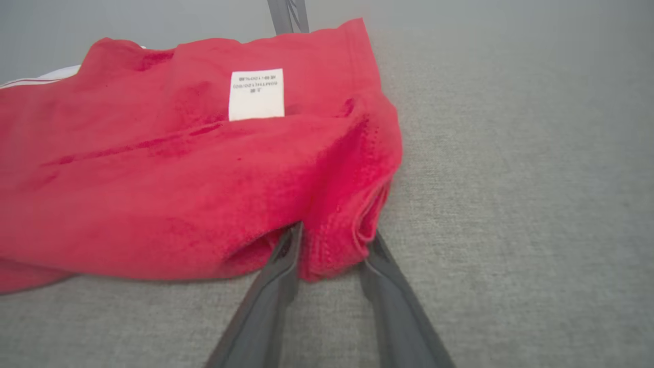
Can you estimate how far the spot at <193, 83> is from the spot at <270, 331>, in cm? About 15.6 centimeters
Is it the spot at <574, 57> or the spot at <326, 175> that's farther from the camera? The spot at <574, 57>
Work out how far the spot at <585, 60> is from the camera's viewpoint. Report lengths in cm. About 16.2 centimeters
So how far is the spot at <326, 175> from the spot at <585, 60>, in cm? About 20.5 centimeters
